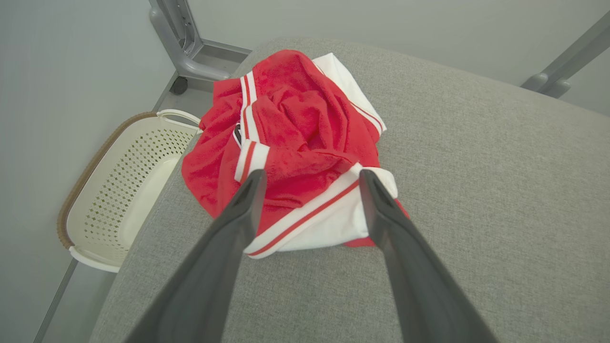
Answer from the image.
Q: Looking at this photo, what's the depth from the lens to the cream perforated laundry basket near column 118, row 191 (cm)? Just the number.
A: 49.0
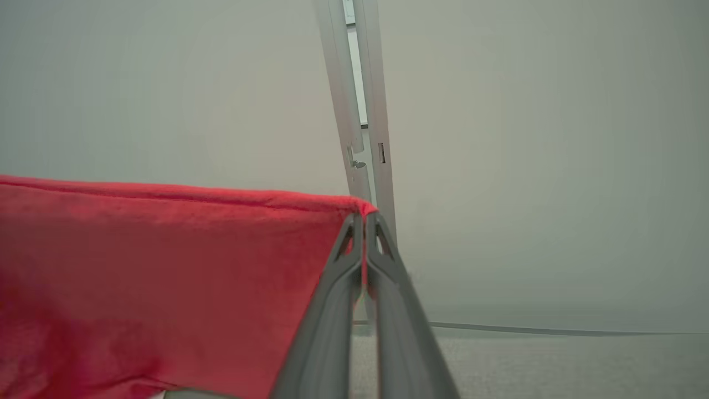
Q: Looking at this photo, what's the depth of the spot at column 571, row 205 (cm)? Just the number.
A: 44.5
